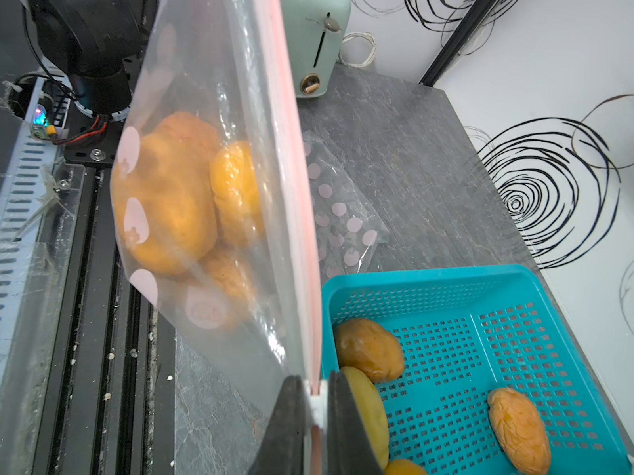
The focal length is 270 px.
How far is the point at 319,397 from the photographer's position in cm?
8.5

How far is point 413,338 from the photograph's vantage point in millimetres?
389

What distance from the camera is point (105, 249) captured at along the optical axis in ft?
0.983

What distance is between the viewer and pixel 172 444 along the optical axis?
25.1 cm

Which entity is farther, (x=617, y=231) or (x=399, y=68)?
(x=399, y=68)

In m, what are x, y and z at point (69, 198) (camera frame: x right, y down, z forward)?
(-0.288, -0.042, 0.305)

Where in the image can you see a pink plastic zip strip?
[298,205]

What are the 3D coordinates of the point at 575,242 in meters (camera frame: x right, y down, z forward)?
(0.511, 0.009, 0.532)

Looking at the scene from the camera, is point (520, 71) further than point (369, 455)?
Yes

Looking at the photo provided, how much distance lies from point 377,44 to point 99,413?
0.843 m

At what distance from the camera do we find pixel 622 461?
0.300 m

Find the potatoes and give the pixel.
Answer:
[167,197]

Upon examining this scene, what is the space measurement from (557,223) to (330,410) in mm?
694

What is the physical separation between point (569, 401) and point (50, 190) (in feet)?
2.202

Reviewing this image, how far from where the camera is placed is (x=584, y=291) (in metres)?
0.518

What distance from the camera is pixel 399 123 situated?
623 mm

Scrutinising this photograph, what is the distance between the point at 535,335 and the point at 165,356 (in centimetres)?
47.7

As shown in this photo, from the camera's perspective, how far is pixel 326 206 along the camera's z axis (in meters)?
0.440

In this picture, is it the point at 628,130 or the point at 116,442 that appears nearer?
the point at 116,442
